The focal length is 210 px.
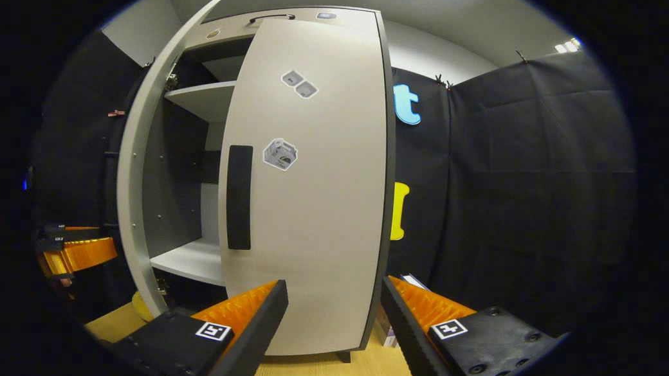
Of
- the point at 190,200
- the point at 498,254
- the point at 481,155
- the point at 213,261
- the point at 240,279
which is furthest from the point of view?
the point at 481,155

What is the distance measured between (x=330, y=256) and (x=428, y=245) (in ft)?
2.93

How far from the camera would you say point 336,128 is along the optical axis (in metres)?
0.28

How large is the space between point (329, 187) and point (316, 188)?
0.063 ft

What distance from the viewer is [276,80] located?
26.3 centimetres

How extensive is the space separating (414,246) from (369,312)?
0.76 m

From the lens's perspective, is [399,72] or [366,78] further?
[399,72]

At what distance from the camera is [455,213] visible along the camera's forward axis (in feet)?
3.05

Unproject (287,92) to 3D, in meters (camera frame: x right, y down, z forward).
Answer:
(-0.069, -0.161, 0.267)

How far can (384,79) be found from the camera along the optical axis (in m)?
0.31

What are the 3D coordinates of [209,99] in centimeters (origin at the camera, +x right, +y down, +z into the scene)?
(-30.3, -24.4, 38.7)

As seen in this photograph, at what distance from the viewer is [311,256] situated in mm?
281

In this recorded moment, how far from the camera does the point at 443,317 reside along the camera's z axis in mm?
73

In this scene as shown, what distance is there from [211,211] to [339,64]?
1.931ft

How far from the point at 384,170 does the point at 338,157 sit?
0.248ft

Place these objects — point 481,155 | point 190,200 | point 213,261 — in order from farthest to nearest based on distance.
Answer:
point 481,155, point 190,200, point 213,261

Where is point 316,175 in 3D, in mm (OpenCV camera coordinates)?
(-25, -19, 279)

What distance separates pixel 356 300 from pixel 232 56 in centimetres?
70.5

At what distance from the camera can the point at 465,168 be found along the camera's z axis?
89.8cm

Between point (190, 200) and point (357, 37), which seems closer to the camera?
point (357, 37)

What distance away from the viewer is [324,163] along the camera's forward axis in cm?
28.2

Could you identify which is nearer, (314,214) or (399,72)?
(314,214)

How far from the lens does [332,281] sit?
28.9cm
